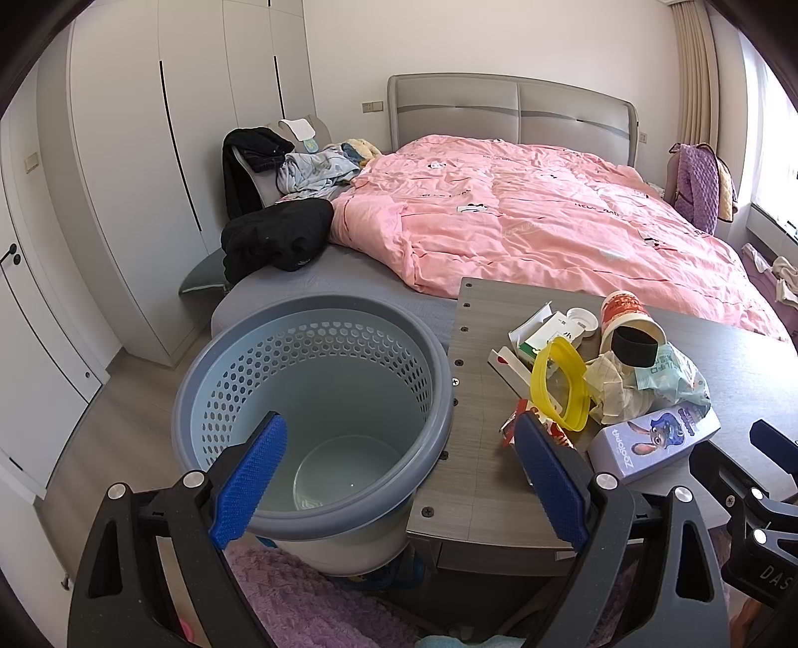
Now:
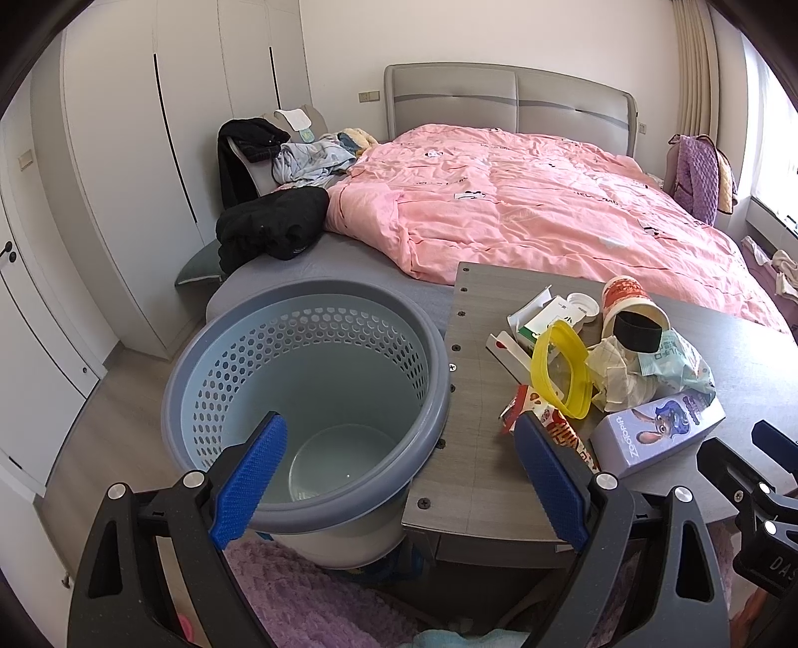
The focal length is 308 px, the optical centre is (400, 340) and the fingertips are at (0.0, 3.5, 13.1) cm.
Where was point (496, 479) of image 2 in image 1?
[497, 489]
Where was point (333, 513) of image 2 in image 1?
[337, 522]
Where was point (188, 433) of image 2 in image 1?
[197, 443]
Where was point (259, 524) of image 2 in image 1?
[263, 530]
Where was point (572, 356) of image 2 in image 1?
[570, 371]
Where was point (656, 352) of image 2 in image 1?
[652, 367]
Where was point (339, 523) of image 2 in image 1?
[343, 532]
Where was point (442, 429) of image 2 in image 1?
[445, 441]
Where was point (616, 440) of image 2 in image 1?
[611, 452]
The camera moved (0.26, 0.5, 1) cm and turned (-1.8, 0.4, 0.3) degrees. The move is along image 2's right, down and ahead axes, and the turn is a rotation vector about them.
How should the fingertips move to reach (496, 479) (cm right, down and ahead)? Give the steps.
Same point in image 1: (497, 489)
Lens distortion: too large to triangulate
Depth by eye ≈ 19.1 cm
Right of the camera ≈ 6.6 cm
Down from the camera ≈ 9.6 cm
From the fingertips = (right, down, depth) - fingertips = (6.6, 9.6, 19.1) - (0.0, 3.5, 13.1) = (6.6, 6.1, 6.0) cm
Is that point where the fingertips would close? no
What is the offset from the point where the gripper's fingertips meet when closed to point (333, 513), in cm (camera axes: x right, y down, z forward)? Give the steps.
Same point in image 1: (337, 522)
Lens distortion: too large to triangulate
Depth by eye ≈ 15.9 cm
Right of the camera ≈ -4.0 cm
Down from the camera ≈ 10.3 cm
From the fingertips = (right, down, depth) - fingertips = (-4.0, 10.3, 15.9) - (0.0, 3.5, 13.1) = (-4.0, 6.8, 2.8) cm
Is that point where the fingertips would close? no
